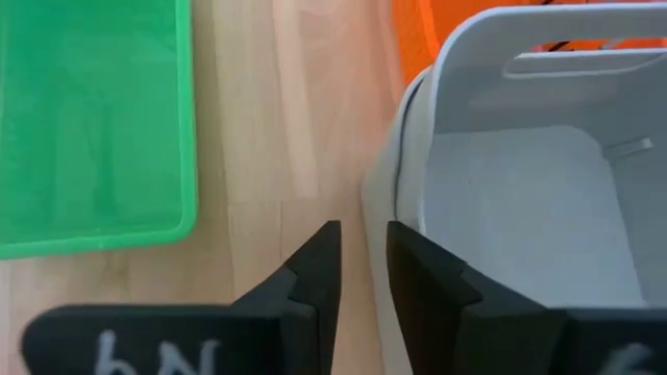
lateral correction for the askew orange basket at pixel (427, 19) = 33 mm to the right
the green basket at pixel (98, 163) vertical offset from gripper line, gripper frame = 12 mm up
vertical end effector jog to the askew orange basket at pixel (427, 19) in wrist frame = 75 mm up
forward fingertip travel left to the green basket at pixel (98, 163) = 53 mm
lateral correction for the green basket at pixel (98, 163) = left
